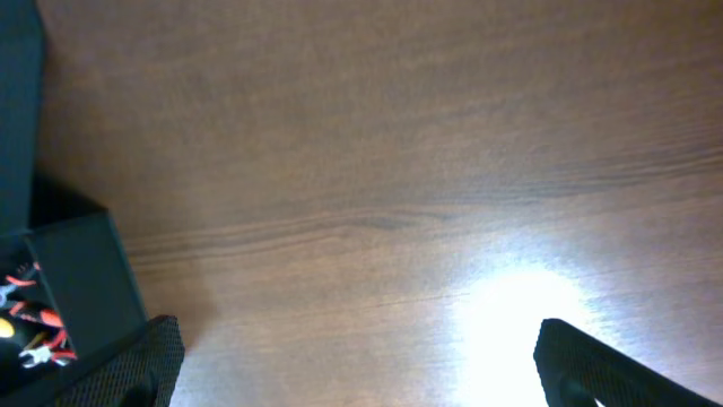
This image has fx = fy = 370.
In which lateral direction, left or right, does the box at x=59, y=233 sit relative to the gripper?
left

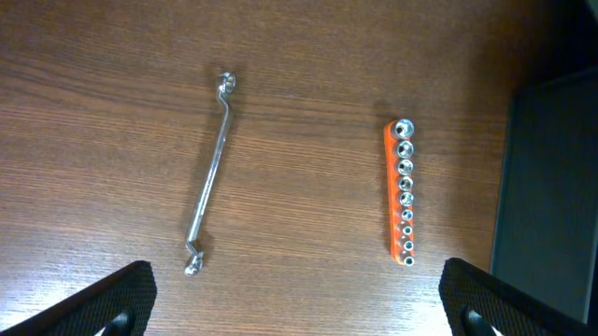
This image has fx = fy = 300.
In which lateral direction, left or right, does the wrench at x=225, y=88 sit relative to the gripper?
left

